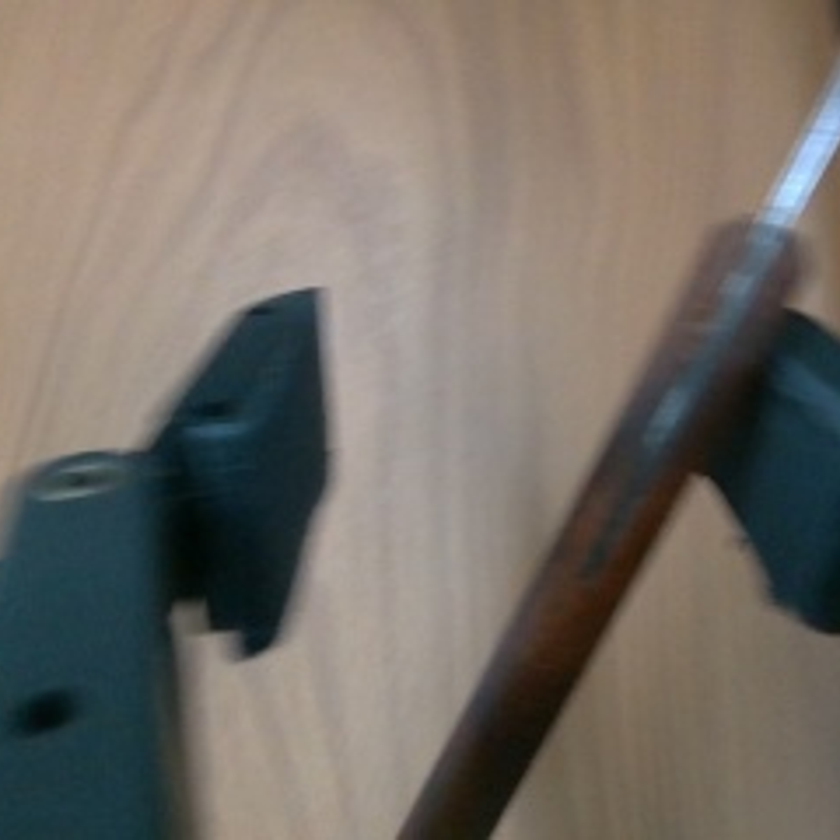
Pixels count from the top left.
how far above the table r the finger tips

approx. 0.064 metres

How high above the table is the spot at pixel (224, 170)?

approx. 0.000 metres

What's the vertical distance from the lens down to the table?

approx. 0.165 metres

